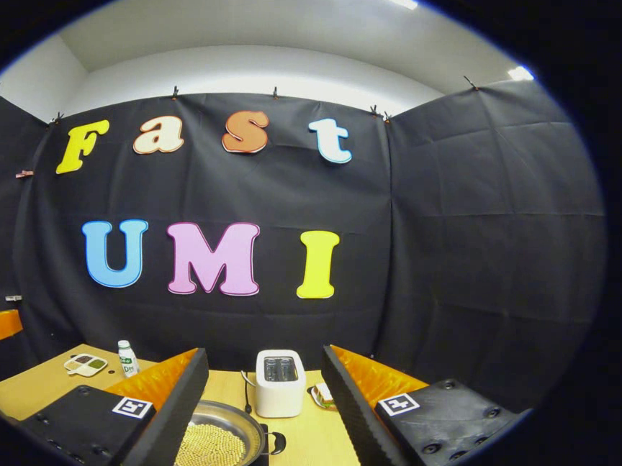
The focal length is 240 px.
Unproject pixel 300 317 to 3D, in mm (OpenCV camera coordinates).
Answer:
(-33, 403, 922)

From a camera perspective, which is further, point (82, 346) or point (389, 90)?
point (389, 90)

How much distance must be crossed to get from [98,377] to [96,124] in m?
1.334

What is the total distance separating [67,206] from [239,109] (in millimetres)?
1001

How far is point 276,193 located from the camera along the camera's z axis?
0.959 metres

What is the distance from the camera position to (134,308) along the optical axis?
2.363 feet

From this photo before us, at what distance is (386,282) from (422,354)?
43.9 cm

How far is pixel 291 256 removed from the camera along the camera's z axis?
0.942 metres

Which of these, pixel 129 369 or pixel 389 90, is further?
pixel 389 90

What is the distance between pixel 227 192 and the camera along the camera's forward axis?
35.36 inches

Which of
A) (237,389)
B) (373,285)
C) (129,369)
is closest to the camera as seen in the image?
(129,369)

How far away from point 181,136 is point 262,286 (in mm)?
858

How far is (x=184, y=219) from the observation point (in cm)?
83.5

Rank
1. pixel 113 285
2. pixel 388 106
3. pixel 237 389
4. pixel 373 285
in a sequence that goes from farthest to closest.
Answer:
1. pixel 388 106
2. pixel 373 285
3. pixel 113 285
4. pixel 237 389

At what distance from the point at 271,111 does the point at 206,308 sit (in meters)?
1.108

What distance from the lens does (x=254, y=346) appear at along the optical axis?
0.848m

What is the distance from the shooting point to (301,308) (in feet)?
3.042

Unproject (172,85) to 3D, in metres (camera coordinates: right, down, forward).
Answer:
(-0.731, -1.022, 0.919)

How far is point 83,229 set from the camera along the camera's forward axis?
2.128 feet

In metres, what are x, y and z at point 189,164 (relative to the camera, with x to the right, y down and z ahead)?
(-0.506, -0.350, 0.866)

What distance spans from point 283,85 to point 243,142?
683 millimetres

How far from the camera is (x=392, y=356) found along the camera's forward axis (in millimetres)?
929

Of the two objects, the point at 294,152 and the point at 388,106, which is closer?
the point at 294,152
